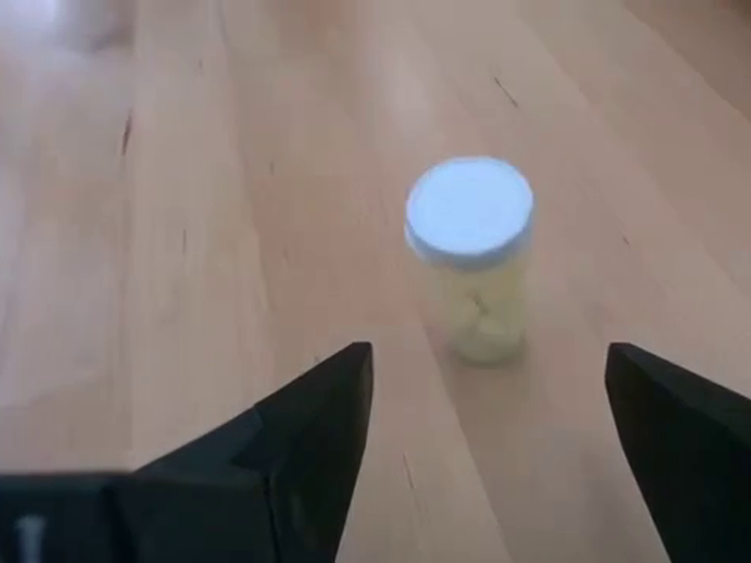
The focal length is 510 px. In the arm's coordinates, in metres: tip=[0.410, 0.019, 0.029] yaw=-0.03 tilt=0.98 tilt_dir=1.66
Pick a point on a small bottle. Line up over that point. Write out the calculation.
Small bottle: pixel (470, 257)
Spot straight below the gripper: (512, 417)
Offset right in the image ≈ -0.004 m
Offset up in the image ≈ 0.015 m
Image right, in the arm's axes = (cos(yaw), sin(yaw)) = (cos(-0.03), sin(-0.03)) = (1.000, -0.030)
Image up, in the arm's axes = (-sin(yaw), cos(yaw)) = (0.030, 1.000)
Move = offset right × image right + offset up × image up = -0.004 × (1.000, -0.030) + 0.015 × (0.030, 1.000) = (-0.004, 0.015) m
New position = tip + move = (0.410, 0.019) + (-0.004, 0.015) = (0.406, 0.034) m
Length of the move = √((-0.004)² + 0.015²) = 0.016 m
Lined up before the move (within 0.02 m)? 0.016 < 0.02, so yes
